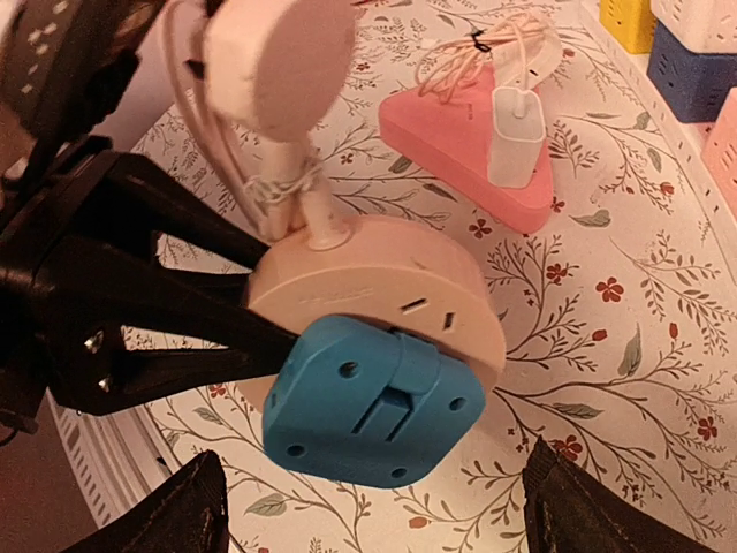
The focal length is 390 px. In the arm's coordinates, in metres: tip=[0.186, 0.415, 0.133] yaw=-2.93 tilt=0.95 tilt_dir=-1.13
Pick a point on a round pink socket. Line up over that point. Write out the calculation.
Round pink socket: pixel (380, 282)
Going straight down, the gripper lands at: (409, 470)
Offset right in the image ≈ 0.005 m, after correcting for the viewing angle (in raw pixels, the point is left of the landing spot)
Offset up in the image ≈ 0.051 m
Image right, in the arm's axes = (cos(yaw), sin(yaw)) = (cos(-2.93), sin(-2.93)) = (-0.978, -0.210)
Image up, in the arm's axes = (-sin(yaw), cos(yaw)) = (0.210, -0.978)
Move = offset right · image right + offset up · image up = 0.005 · (-0.978, -0.210) + 0.051 · (0.210, -0.978) = (0.006, -0.051) m
Goal = tip + move = (0.186, 0.415) + (0.006, -0.051) = (0.192, 0.364) m
Distance to move = √(0.006² + (-0.051)²) = 0.051 m
Lined up to begin with (within 0.02 m)? 0.051 ≥ 0.02, so no
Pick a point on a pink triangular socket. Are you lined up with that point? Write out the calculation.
Pink triangular socket: pixel (461, 150)
Going straight down, the gripper lands at: (409, 470)
Offset right in the image ≈ 0.035 m
Offset up in the image ≈ 0.176 m
Image right, in the arm's axes = (cos(yaw), sin(yaw)) = (cos(-2.93), sin(-2.93)) = (-0.978, -0.210)
Image up, in the arm's axes = (-sin(yaw), cos(yaw)) = (0.210, -0.978)
Move = offset right · image right + offset up · image up = 0.035 · (-0.978, -0.210) + 0.176 · (0.210, -0.978) = (0.003, -0.179) m
Goal = tip + move = (0.186, 0.415) + (0.003, -0.179) = (0.189, 0.236) m
Distance to move = √(0.003² + (-0.179)²) = 0.179 m
Lined up (within 0.02 m)? 0.179 ≥ 0.02, so no
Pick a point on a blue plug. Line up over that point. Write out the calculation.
Blue plug: pixel (369, 403)
Going straight down, the gripper lands at: (409, 470)
Offset right in the image ≈ -0.005 m
Offset up in the image ≈ 0.020 m
Image right, in the arm's axes = (cos(yaw), sin(yaw)) = (cos(-2.93), sin(-2.93)) = (-0.978, -0.210)
Image up, in the arm's axes = (-sin(yaw), cos(yaw)) = (0.210, -0.978)
Move = offset right · image right + offset up · image up = -0.005 · (-0.978, -0.210) + 0.020 · (0.210, -0.978) = (0.009, -0.019) m
Goal = tip + move = (0.186, 0.415) + (0.009, -0.019) = (0.195, 0.396) m
Distance to move = √(0.009² + (-0.019)²) = 0.021 m
Lined up to begin with (within 0.02 m)? 0.021 ≥ 0.02, so no
